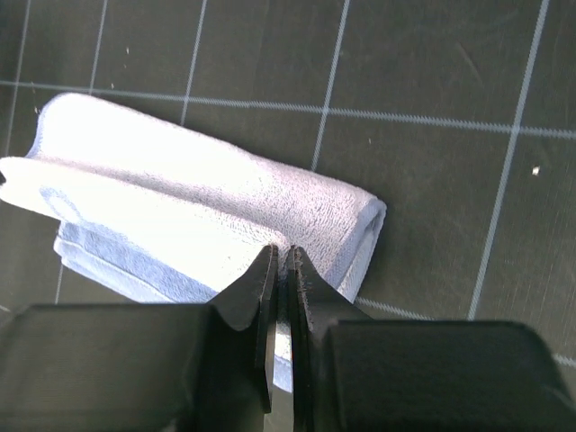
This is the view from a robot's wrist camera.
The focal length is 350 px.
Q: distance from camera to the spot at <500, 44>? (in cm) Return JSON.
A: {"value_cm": 18.3}
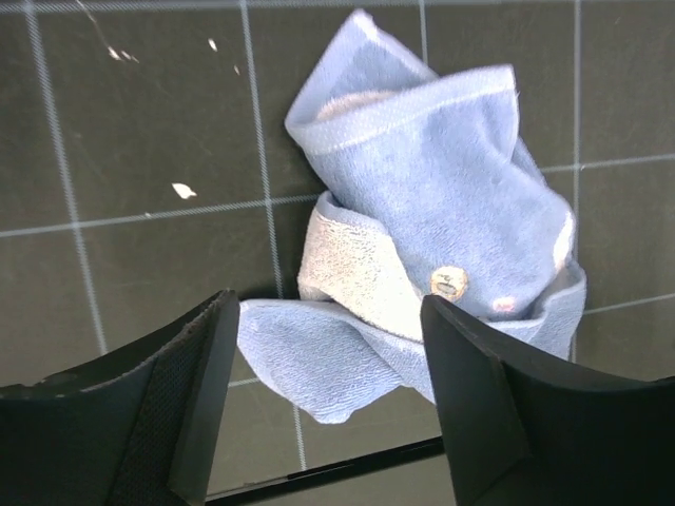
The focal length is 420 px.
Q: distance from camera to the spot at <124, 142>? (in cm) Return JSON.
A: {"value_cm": 22.0}
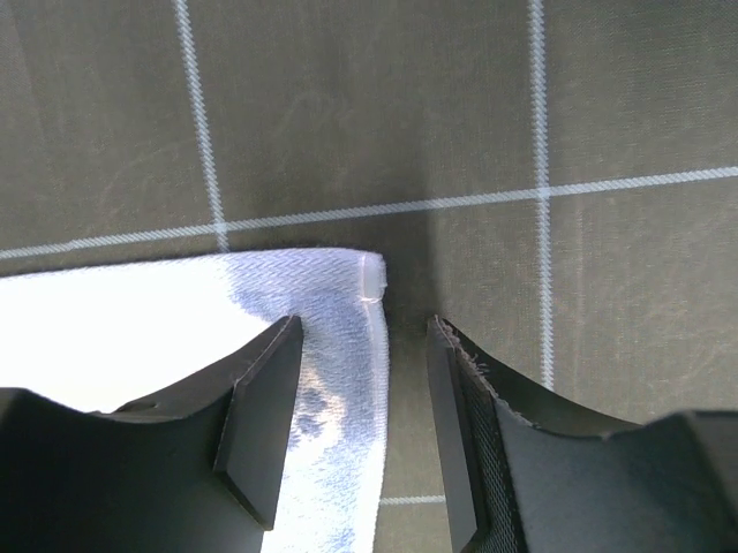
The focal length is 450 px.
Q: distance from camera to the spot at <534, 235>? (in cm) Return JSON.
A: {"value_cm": 14.3}
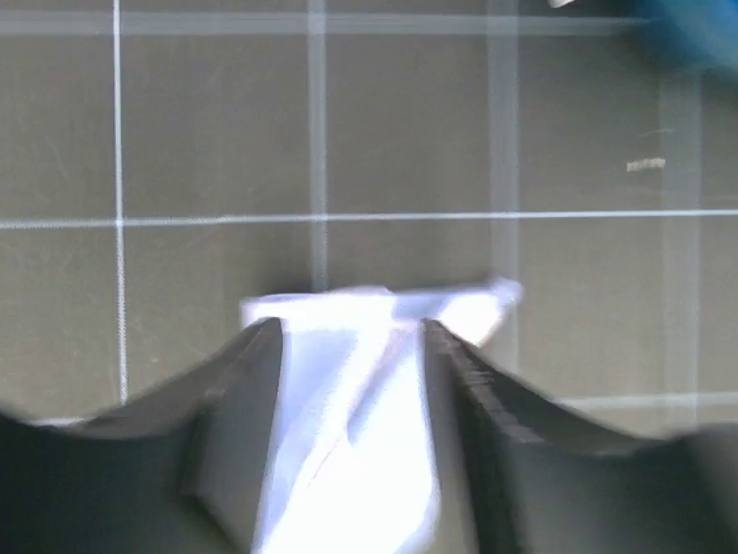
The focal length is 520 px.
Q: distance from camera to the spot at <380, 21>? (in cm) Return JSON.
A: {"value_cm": 28.0}
